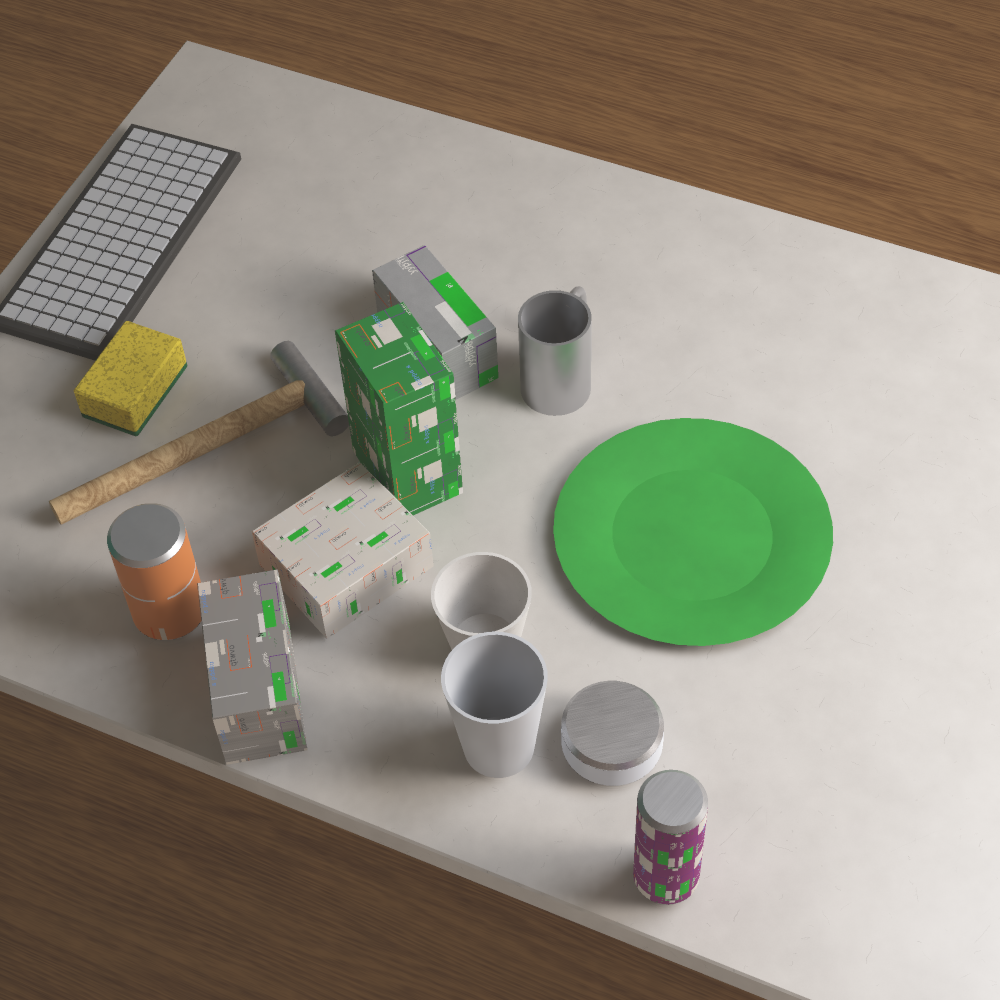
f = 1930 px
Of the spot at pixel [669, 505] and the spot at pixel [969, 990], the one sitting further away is the spot at pixel [669, 505].
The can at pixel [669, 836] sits 4.7 ft from the camera.
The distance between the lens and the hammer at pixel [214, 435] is 5.9 ft.
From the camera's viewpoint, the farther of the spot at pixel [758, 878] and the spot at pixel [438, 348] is the spot at pixel [438, 348].
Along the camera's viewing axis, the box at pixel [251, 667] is 5.2 ft out.
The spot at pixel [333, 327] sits 6.2 ft from the camera.
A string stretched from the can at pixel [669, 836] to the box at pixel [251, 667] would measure 1.2 ft.
